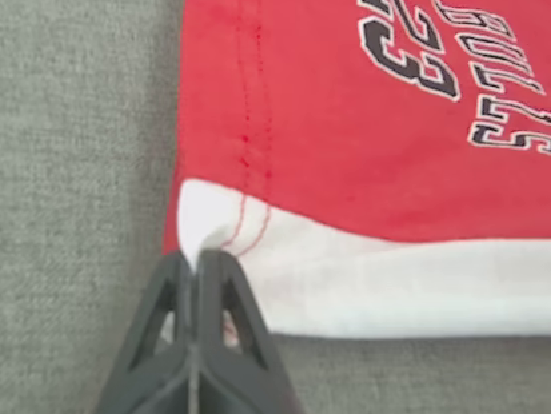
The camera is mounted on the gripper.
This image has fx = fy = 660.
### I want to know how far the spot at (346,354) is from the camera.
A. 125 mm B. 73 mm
A

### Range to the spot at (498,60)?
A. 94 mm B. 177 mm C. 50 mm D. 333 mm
B

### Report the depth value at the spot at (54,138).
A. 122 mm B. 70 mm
A

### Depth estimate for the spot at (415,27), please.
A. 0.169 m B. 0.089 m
A

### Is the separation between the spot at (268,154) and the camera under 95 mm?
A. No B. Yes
A

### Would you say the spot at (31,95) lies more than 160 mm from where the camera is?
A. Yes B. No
B

